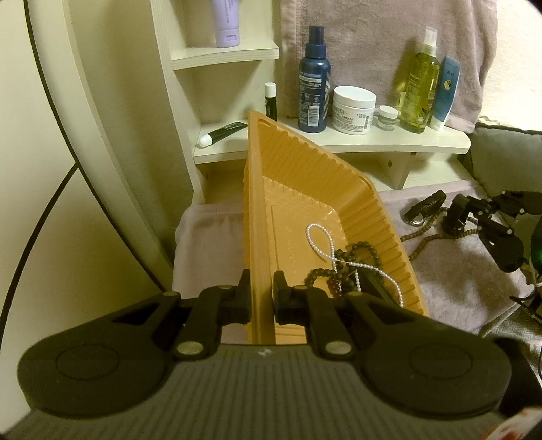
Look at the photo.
farther from camera: point (276, 222) or the orange tray at (257, 203)?
=> Point (276, 222)
Of point (360, 142) and point (320, 28), which sits deeper in the scene?
=> Point (360, 142)
Would you say point (360, 69) lies more than 5 inches from where the camera is? True or false?
=> True
